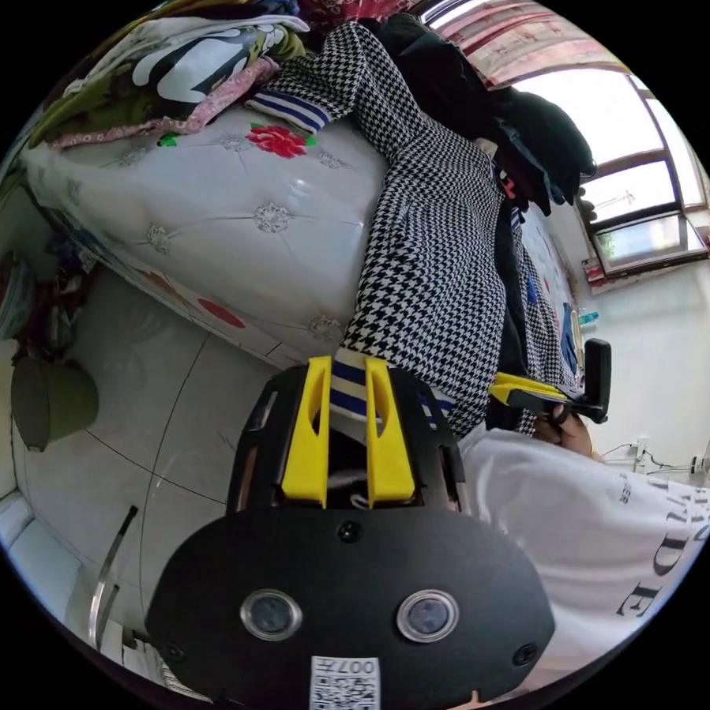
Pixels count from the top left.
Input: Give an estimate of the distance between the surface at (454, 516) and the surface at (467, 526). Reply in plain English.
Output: approx 0.005 m
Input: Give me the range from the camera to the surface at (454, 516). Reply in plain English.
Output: I'd say 0.047 m.
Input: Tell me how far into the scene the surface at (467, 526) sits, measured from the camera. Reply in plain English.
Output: Looks like 0.044 m.
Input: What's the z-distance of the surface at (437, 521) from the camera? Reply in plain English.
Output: About 0.046 m.
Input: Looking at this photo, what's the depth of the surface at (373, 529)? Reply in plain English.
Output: Its depth is about 0.045 m.
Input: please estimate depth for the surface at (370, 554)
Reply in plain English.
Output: 0.039 m or so.
